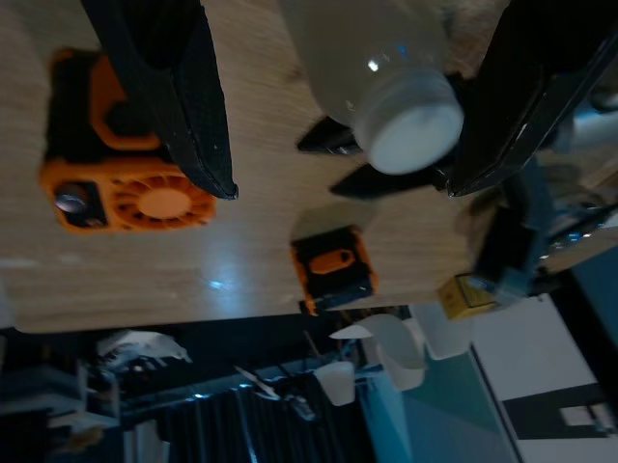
> Teleop here, how wide is the orange-and-black battery-like pack at column 331, row 260 so I can set the jaws?
(a) 8.0 cm
(b) 1.8 cm
(c) 0.9 cm
(d) 3.8 cm
a
